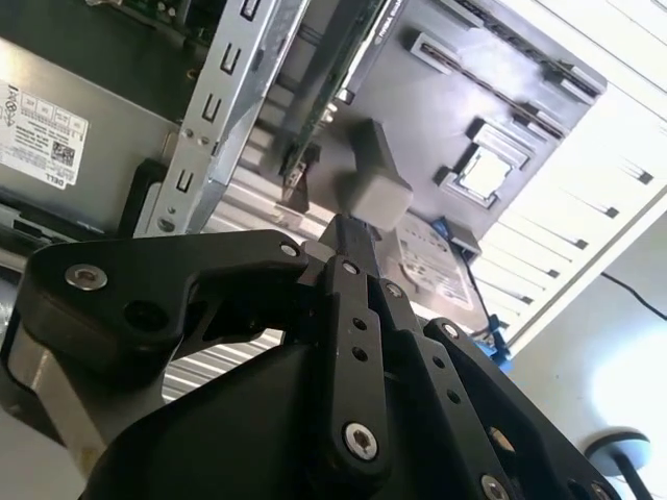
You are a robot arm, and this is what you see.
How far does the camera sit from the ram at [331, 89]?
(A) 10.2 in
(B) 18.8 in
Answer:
A
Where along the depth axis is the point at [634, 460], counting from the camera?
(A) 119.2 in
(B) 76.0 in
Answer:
B
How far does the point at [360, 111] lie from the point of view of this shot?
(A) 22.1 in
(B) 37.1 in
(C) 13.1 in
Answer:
C
